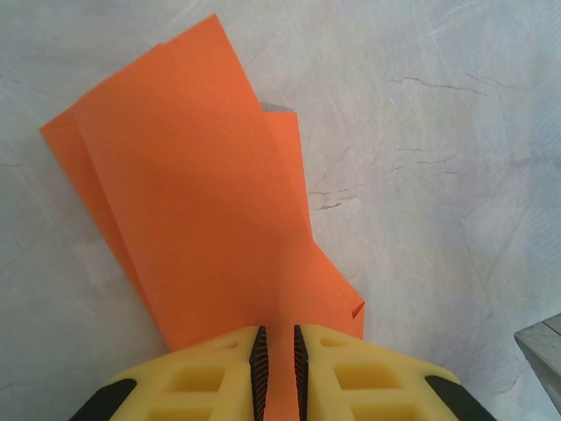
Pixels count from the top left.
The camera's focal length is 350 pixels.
### Are the camera and the partly folded orange paper sheet at 194,193 separated by more than 7 inches? Answer yes or no.
No

### depth from camera for the point at 258,205
3.6 inches

### Identify the one closer to the camera: the point at 179,27 or the point at 490,35.
The point at 179,27

### what is distance of the point at 21,339 to the camera
2.5 inches

### What depth would a depth sensor at the camera report for the point at 467,58?
6.1 inches

### What's the camera depth reading for the point at 490,190?
6.7 inches

### What's the depth of the point at 471,88 in this frame?
6.2 inches

### Estimate the distance that separates the point at 21,339 and the partly folded orange paper sheet at 194,193.
1.7 inches

